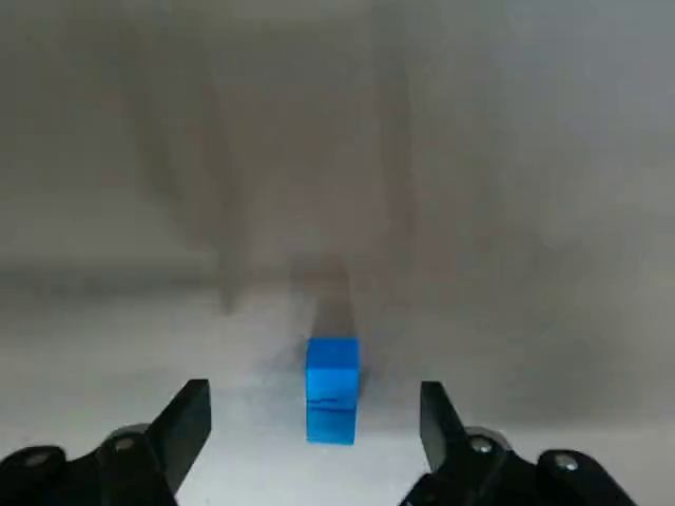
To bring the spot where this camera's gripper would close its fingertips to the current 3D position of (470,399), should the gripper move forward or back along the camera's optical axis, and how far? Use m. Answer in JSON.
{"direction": "forward", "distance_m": 0.020}

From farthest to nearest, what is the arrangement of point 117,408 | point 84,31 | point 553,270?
1. point 117,408
2. point 553,270
3. point 84,31

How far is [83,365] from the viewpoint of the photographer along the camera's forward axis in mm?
176

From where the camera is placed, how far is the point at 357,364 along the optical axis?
5.88 inches

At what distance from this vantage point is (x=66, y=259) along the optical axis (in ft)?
0.512

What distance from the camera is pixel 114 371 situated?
0.581 ft

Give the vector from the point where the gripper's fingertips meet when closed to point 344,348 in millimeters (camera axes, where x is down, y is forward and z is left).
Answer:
(-16, 3, -10)

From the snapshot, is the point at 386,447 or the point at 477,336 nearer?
the point at 477,336

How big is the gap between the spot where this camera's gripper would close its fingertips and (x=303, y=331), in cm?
2.4

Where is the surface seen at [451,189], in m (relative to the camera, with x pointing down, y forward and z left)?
(-0.024, 0.140, -0.039)

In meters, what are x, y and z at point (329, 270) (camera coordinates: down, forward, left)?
(0.004, 0.154, 0.004)

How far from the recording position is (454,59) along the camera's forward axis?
124 mm

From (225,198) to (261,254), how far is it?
2.4cm

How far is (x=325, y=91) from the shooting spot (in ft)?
0.424

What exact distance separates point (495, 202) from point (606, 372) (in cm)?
9.2

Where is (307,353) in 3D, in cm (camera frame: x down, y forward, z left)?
(3.6, 15.8, 1.2)

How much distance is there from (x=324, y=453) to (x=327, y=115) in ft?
0.496

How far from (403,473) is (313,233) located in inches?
5.07

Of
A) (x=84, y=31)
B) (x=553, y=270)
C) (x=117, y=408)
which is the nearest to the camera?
(x=84, y=31)

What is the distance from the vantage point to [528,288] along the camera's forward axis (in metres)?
0.154

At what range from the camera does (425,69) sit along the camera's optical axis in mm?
126

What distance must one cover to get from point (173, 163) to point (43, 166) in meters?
0.047

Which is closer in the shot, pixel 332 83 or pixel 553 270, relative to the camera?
pixel 332 83

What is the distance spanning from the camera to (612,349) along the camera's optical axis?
0.163 m

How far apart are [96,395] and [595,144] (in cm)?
22.3

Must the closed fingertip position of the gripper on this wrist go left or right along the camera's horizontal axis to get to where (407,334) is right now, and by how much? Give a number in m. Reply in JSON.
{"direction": "right", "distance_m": 0.036}

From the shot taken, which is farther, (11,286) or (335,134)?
(11,286)
